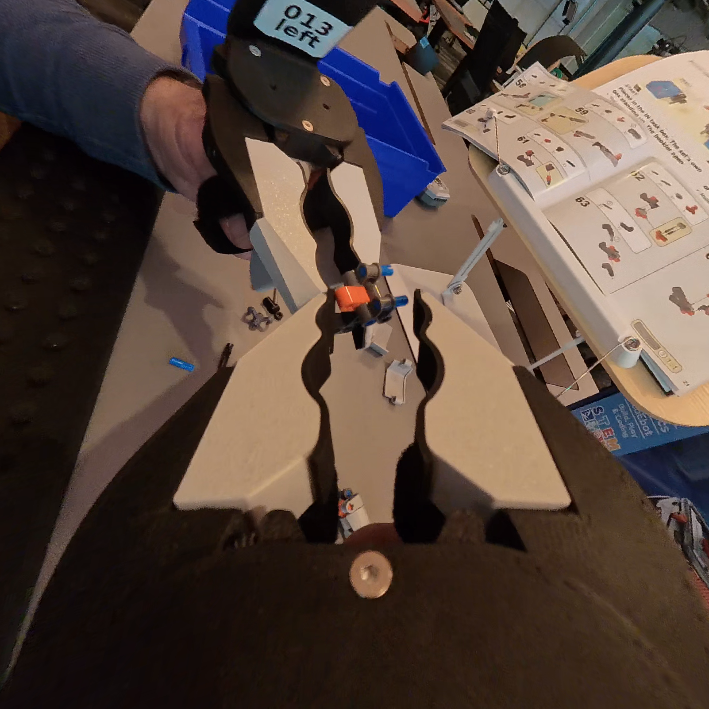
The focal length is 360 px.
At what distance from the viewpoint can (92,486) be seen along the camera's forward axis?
213 millimetres

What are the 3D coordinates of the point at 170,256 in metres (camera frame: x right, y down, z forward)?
(-0.154, -0.084, 0.303)

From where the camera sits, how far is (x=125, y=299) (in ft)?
0.85

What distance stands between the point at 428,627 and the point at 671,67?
1.727 ft

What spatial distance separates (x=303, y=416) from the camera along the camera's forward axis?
0.08 metres

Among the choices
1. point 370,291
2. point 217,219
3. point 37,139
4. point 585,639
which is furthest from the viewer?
point 37,139

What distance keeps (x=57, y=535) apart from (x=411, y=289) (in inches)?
15.07

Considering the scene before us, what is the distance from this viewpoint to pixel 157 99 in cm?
21.1

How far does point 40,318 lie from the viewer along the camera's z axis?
21.7 centimetres

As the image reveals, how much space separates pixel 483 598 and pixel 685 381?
1.003ft

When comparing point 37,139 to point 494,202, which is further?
point 494,202

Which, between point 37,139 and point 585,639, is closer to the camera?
point 585,639

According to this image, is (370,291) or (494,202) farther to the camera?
(494,202)

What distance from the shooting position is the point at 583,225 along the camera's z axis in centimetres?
29.0

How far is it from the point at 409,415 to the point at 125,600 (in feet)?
1.02

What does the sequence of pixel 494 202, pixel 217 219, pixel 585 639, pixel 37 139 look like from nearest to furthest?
pixel 585 639 < pixel 217 219 < pixel 37 139 < pixel 494 202

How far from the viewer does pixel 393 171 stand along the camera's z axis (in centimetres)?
43.0

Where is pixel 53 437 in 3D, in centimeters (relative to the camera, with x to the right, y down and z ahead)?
(-15.6, 4.1, 20.0)

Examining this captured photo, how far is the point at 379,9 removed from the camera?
1.33 m

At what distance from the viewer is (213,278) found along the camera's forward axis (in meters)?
0.32

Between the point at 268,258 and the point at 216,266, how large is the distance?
19.2cm

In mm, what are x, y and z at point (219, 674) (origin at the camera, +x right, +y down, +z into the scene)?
(-15, 36, 45)

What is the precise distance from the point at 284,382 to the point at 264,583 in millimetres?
45
